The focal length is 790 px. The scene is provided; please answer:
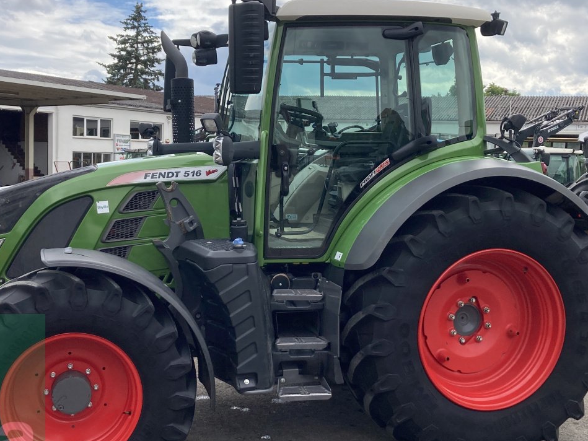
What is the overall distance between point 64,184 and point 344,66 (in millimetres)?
1777

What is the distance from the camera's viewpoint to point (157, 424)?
4070 mm

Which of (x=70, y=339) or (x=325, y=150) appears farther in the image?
(x=325, y=150)

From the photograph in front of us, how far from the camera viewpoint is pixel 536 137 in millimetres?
7389

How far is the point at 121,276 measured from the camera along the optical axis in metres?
4.14

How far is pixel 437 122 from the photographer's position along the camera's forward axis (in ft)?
16.2

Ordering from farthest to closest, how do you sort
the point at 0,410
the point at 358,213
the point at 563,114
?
the point at 563,114
the point at 358,213
the point at 0,410

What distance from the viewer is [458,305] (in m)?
4.86

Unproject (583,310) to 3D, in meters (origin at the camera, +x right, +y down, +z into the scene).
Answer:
(1.72, 0.54, 4.77)

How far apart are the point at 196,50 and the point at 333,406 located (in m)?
2.76

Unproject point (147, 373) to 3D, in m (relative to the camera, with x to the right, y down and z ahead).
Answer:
(-0.76, 0.79, 4.06)

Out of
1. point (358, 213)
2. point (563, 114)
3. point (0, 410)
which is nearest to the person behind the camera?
point (0, 410)

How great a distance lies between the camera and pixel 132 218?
15.1 ft

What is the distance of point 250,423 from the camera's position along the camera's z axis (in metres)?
5.45

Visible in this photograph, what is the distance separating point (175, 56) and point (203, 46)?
0.44 m

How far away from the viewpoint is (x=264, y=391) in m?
4.39

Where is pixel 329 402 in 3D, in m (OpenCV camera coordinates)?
(0.26, 1.37, 5.95)

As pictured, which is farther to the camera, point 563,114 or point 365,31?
point 563,114

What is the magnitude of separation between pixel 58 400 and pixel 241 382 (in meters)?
0.97

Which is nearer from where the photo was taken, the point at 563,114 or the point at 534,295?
the point at 534,295

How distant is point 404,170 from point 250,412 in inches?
84.7

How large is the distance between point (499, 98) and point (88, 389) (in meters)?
52.1

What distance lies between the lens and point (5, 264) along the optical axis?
4583mm
